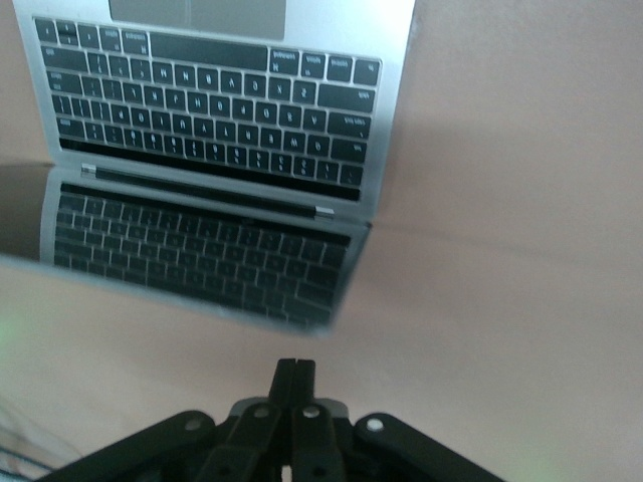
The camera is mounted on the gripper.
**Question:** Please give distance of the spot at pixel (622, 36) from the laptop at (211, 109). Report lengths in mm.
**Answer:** 276 mm

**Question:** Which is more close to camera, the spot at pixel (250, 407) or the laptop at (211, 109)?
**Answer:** The spot at pixel (250, 407)

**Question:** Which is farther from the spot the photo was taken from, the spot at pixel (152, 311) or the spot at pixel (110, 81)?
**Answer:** The spot at pixel (152, 311)

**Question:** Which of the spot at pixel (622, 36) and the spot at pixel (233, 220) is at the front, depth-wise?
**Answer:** The spot at pixel (622, 36)

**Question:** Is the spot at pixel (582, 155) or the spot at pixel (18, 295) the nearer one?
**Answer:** The spot at pixel (582, 155)

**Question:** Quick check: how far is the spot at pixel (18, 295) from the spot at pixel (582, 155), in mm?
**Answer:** 578 mm

